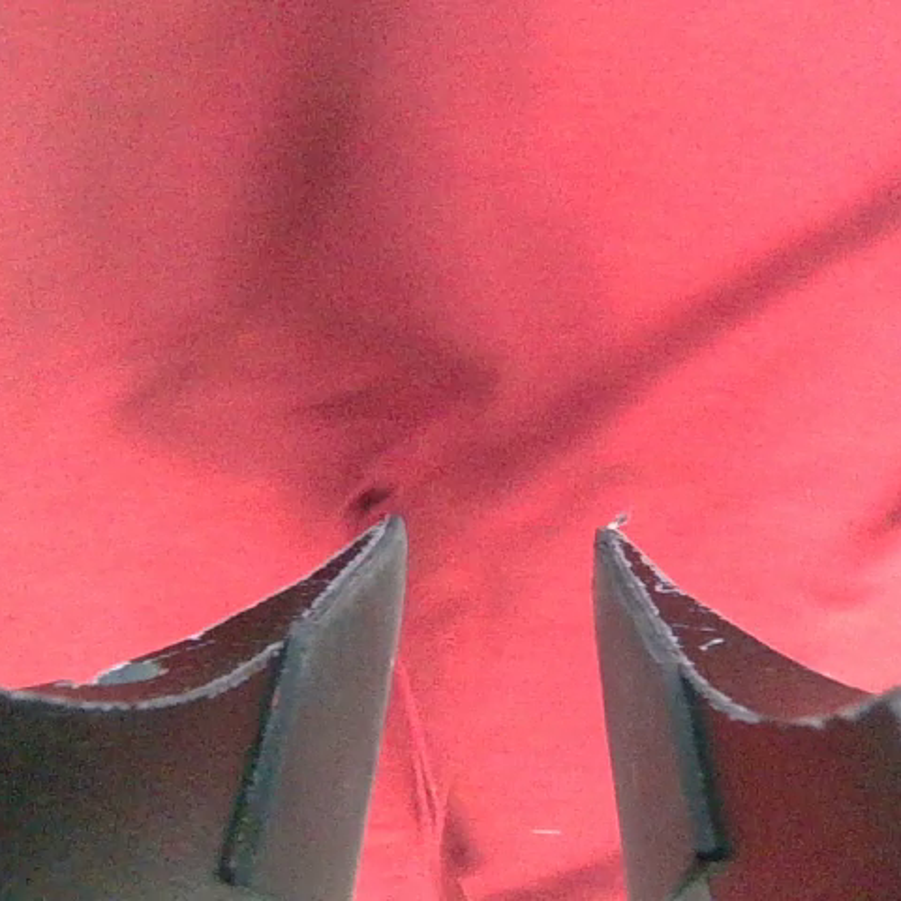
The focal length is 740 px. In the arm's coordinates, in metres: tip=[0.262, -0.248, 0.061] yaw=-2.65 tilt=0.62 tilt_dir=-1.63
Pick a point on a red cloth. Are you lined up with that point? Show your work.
Red cloth: pixel (515, 273)
Going straight down, the gripper lands at: (438, 458)
Gap right in the image ≈ 0.022 m
Gap up in the image ≈ 0.047 m
Image right, in the arm's axes = (cos(yaw), sin(yaw)) = (cos(-2.65), sin(-2.65)) = (-0.882, -0.472)
Image up, in the arm's axes = (-sin(yaw), cos(yaw)) = (0.472, -0.882)
Move = gap right · image right + gap up · image up = 0.022 · (-0.882, -0.472) + 0.047 · (0.472, -0.882) = (0.003, -0.052) m
Goal = tip + move = (0.262, -0.248) + (0.003, -0.052) = (0.265, -0.300) m
Distance to move = √(0.003² + (-0.052)²) = 0.052 m
Lined up (within 0.02 m)? 0.052 ≥ 0.02, so no
